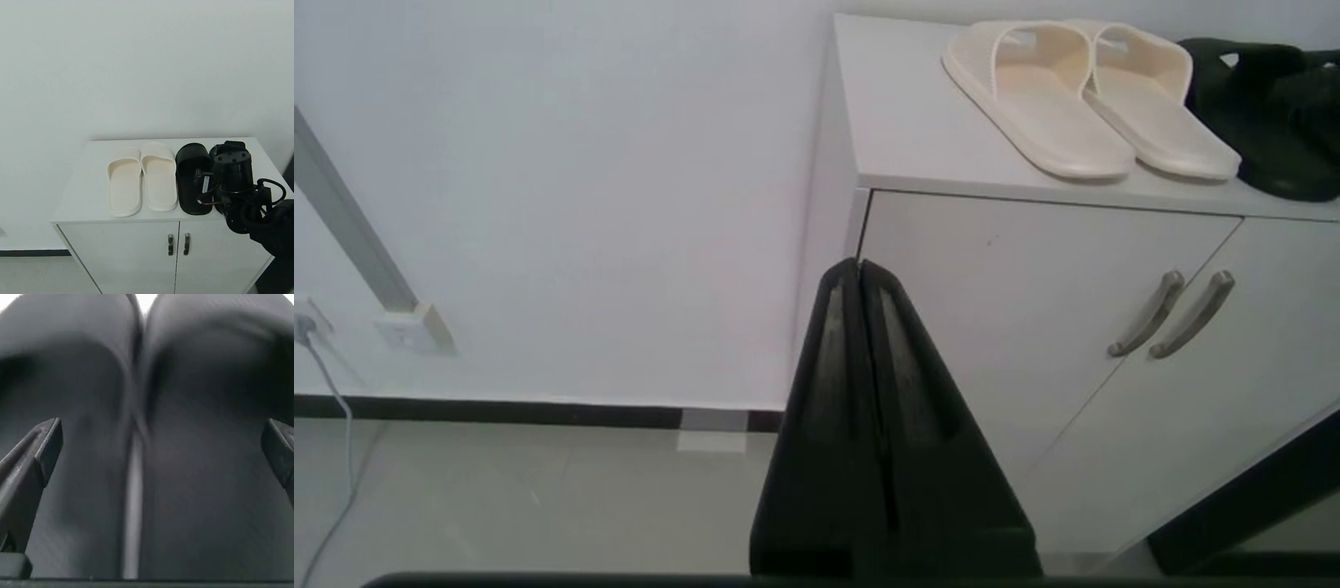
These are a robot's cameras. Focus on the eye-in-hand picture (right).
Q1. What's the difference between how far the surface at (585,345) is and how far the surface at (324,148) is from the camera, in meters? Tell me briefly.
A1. Estimated 0.208 metres.

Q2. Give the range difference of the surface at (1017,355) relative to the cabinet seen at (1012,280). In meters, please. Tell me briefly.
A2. It's 0.056 metres farther away.

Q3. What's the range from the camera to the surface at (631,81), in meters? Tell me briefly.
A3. Roughly 0.480 metres.

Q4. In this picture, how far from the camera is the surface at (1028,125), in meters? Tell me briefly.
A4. Roughly 0.298 metres from the viewpoint.

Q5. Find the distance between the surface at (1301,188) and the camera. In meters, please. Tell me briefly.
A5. Estimated at 0.298 metres.

